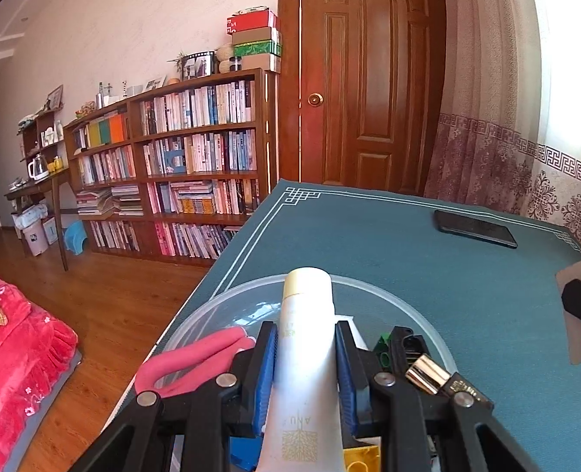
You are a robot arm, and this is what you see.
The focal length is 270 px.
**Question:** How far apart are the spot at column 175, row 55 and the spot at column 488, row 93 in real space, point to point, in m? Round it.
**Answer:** 1.55 m.

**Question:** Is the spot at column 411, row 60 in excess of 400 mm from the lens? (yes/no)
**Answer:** Yes.

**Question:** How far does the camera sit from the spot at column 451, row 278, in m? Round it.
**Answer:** 0.29 m.

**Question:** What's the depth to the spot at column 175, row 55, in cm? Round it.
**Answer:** 120 cm.

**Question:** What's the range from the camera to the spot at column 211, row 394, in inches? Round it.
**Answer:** 3 in.

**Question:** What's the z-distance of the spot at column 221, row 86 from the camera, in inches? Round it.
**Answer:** 45 in.

